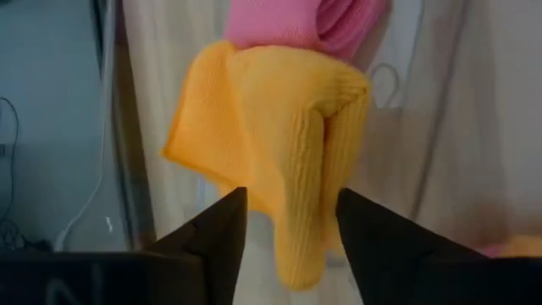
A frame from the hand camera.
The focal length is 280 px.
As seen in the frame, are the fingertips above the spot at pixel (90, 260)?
Yes.
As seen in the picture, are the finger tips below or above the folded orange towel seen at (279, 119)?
Below.
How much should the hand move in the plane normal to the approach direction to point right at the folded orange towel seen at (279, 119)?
Left by 7 mm, up by 30 mm.
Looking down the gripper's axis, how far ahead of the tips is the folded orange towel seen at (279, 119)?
About 16 mm.
